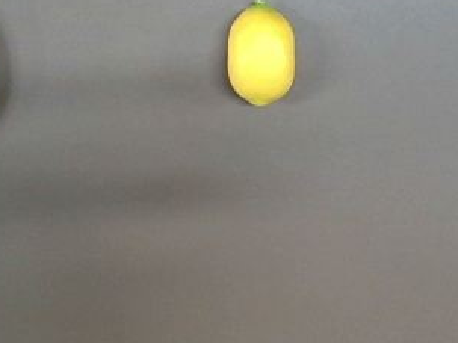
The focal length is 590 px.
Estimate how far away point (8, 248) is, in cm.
61.2
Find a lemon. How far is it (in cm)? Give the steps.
Pixel: (262, 32)
Edges: (229, 52), (293, 52)
Span in pixels = 293 - 229 = 64 px
Physical span ≈ 5.6 cm
Depth = focal length × physical span / span in pixels = 590 × 5.6 / 64 = 51.6 cm
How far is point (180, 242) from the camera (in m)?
0.60
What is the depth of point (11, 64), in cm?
56.4
